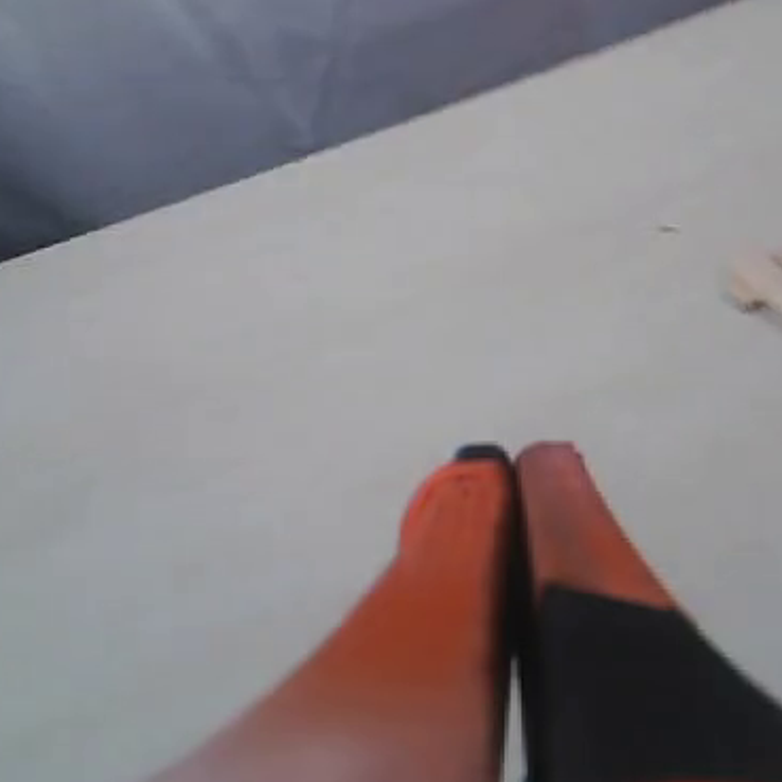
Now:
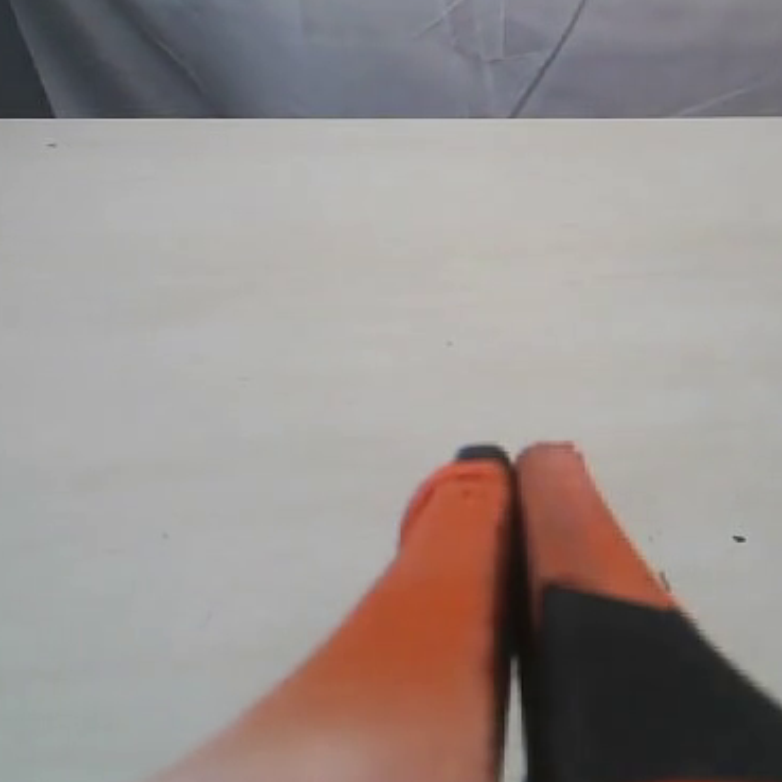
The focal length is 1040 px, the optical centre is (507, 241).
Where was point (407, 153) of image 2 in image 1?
[217, 241]
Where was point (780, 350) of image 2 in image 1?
[630, 364]
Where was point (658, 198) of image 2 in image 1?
[477, 212]
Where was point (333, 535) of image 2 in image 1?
hidden
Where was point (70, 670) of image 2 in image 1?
out of view
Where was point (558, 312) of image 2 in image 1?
[412, 395]
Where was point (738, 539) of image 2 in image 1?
hidden
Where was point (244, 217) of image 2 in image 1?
[69, 387]
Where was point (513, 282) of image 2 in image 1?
[361, 374]
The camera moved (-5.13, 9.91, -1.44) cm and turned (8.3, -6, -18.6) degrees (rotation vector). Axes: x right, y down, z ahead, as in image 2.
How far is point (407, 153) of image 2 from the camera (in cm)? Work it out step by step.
Same point in image 1: (217, 241)
Lens distortion: small
Without the rotation = (217, 241) rotated by (-8.3, 6, 18.6) degrees = (320, 314)
Disparity in y = 314 - 153 = 161 px
Pixels from centre = 314 - 241 = 73 px
Depth = (focal length × move down - pixels from centre × move ahead) / disparity = (1040 × 9.91 - 73 × (-1.44)) / 161 = (10306.4 - (-105.12)) / 161 = 10411.52 / 161 = 64.7 cm
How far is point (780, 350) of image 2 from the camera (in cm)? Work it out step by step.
Same point in image 1: (630, 364)
Lens distortion: small
Without the rotation = (630, 364) rotated by (-8.3, 6, 18.6) degrees = (673, 574)
Disparity in y = 574 - 350 = 224 px
Pixels from centre = 574 - 241 = 333 px
Depth = (focal length × move down - pixels from centre × move ahead) / disparity = (1040 × 9.91 - 333 × (-1.44)) / 224 = (10306.4 - (-479.52)) / 224 = 10785.92 / 224 = 48.2 cm
